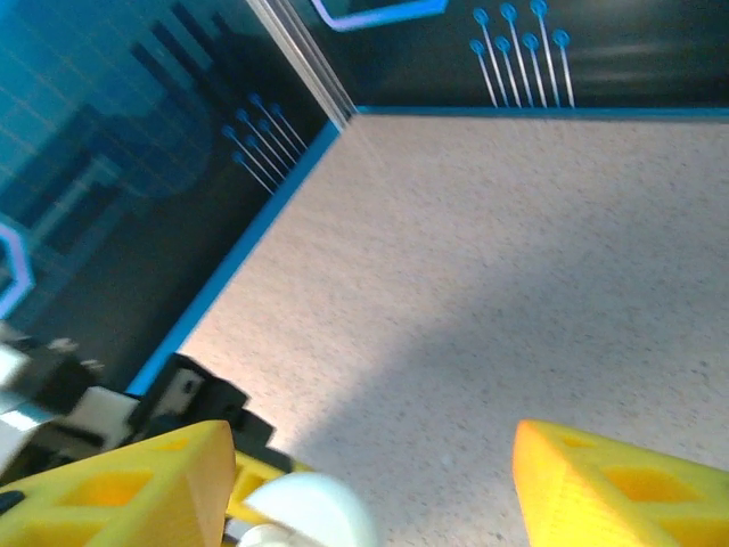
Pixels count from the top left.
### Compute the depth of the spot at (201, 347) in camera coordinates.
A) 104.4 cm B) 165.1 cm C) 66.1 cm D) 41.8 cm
C

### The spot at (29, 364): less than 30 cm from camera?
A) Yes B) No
A

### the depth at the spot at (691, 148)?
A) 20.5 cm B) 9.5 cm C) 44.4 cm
C

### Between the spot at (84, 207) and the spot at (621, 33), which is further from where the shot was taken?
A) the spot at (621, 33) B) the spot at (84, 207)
B

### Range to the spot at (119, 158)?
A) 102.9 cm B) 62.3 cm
B

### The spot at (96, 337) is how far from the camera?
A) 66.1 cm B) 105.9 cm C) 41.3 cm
A

